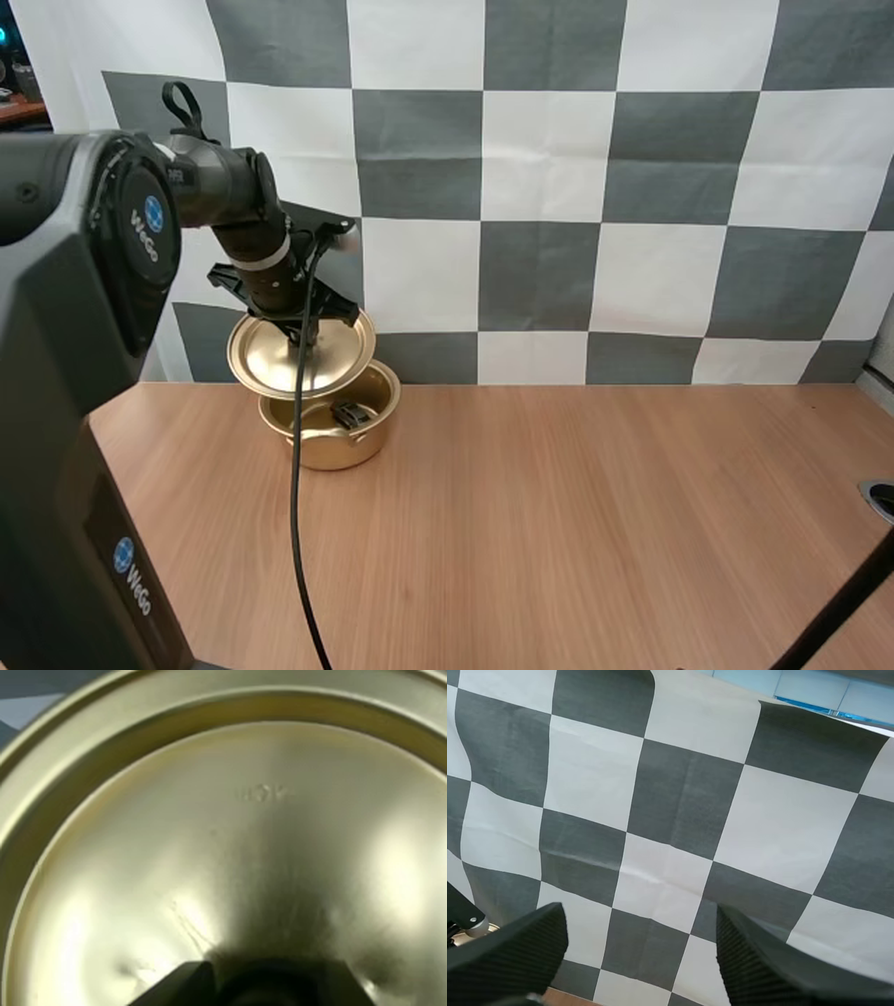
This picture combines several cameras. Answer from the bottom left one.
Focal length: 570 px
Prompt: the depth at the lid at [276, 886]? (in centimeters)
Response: Looks like 14.3 cm.

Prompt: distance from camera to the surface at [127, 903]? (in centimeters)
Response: 15.0 cm from the camera.

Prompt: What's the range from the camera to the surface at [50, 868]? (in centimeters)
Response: 15.5 cm.

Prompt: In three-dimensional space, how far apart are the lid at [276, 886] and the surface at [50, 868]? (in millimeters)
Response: Best guess: 58 mm.

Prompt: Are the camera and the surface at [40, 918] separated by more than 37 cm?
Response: No

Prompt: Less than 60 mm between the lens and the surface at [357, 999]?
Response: No

